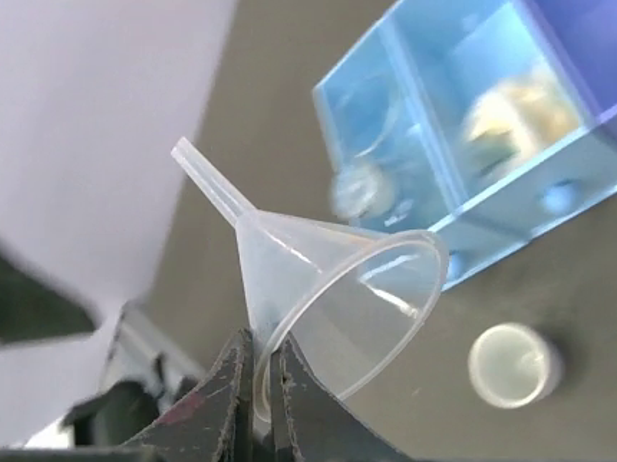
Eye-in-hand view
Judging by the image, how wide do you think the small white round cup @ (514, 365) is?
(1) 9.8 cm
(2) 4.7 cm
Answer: (2)
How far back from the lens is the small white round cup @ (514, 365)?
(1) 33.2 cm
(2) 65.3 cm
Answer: (1)
